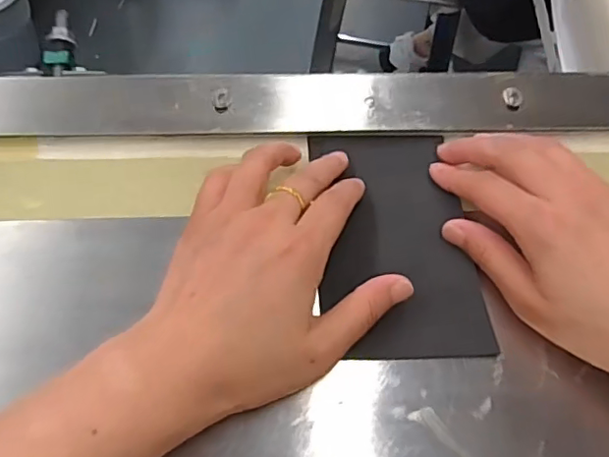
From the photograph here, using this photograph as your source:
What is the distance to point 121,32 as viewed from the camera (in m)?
1.705

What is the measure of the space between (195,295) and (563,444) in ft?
0.586

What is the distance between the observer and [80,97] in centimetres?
33.8

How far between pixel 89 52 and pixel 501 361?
161.4 cm

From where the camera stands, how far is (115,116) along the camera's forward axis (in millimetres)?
339

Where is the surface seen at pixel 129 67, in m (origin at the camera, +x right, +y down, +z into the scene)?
(-0.547, -0.504, 1.704)

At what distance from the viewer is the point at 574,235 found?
0.864 feet

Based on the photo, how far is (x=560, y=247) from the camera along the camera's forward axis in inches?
10.42

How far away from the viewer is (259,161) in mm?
287

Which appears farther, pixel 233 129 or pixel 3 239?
pixel 3 239

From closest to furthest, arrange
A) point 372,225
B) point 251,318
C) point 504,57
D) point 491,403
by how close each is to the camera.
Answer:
1. point 251,318
2. point 491,403
3. point 372,225
4. point 504,57

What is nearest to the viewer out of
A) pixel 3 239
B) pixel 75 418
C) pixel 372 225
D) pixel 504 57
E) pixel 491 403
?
pixel 75 418

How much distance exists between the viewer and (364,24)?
69.32 inches

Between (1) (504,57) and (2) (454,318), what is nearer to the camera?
(2) (454,318)

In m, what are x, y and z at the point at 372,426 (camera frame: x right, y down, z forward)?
(0.030, 0.088, 0.271)

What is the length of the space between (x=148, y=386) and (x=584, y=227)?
0.201m

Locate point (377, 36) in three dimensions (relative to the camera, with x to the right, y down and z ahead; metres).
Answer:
(0.232, -0.613, 1.765)

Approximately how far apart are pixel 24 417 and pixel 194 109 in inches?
7.48

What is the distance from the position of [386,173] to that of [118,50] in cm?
157.3

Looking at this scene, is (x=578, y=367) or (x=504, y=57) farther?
(x=504, y=57)

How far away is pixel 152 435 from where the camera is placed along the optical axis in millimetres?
232

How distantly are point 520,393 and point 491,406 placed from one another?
0.016 m

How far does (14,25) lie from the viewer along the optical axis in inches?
56.90
